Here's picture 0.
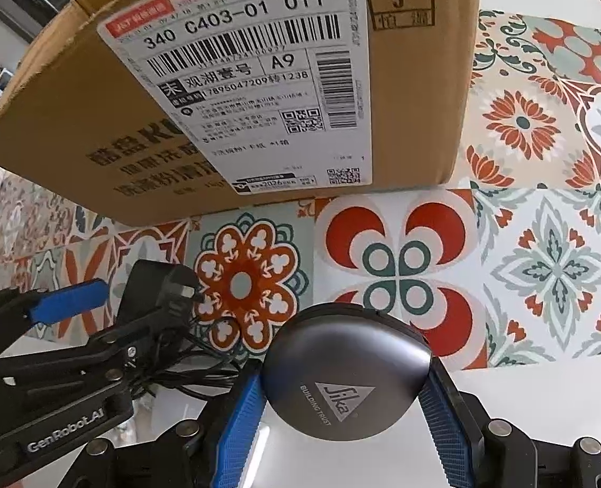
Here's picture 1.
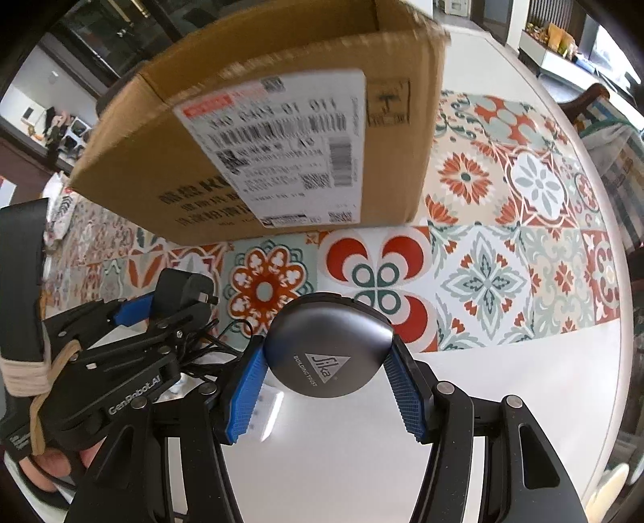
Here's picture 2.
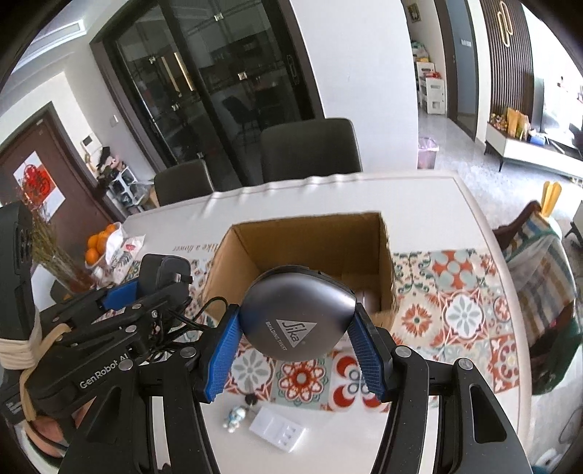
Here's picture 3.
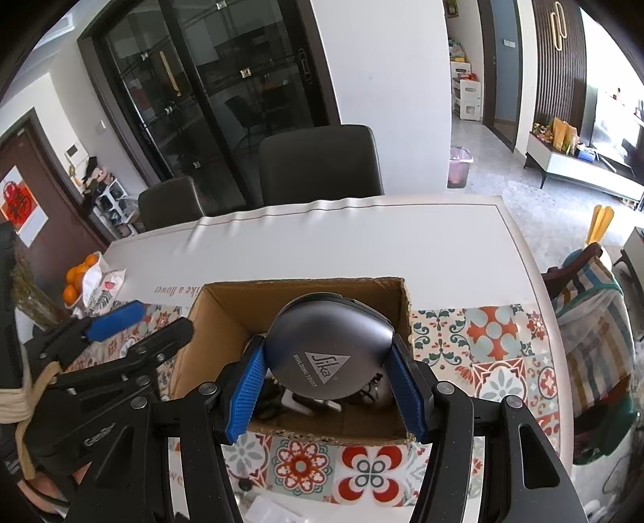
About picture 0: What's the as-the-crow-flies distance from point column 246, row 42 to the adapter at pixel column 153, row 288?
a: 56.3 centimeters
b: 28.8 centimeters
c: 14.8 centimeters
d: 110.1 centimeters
c
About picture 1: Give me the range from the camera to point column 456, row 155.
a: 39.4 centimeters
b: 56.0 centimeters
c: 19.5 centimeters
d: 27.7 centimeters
c
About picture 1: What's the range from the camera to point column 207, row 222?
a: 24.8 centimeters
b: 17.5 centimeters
b
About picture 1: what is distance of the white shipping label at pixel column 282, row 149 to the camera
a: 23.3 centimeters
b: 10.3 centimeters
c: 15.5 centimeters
b
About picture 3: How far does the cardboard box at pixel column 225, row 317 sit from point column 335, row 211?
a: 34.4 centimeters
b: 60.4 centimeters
a
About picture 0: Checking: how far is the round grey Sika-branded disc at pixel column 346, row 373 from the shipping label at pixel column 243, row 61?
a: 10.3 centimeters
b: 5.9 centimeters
a
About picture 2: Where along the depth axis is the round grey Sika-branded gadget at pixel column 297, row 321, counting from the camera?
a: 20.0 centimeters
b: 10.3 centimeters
b
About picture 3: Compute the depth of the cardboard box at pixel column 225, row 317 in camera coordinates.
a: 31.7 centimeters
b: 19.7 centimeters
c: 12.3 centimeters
a
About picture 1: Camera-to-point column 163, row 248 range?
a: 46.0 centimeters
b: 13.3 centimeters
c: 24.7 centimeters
c
